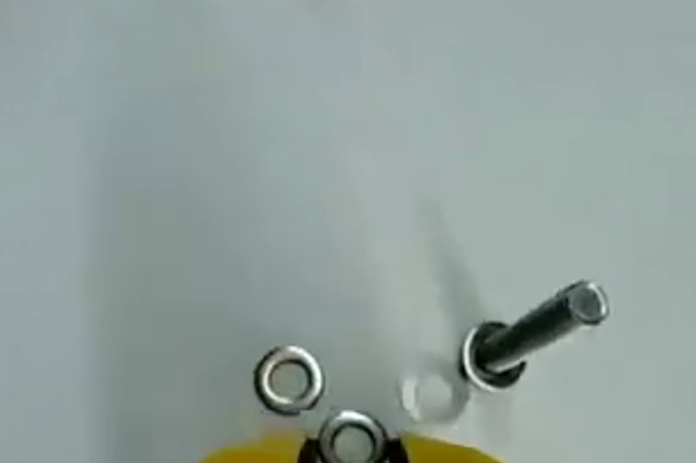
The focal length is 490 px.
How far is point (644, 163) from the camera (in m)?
0.160
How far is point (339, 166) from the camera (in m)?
0.156
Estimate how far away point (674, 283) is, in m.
0.139
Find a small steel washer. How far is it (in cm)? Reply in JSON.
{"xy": [287, 354], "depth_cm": 13.0}
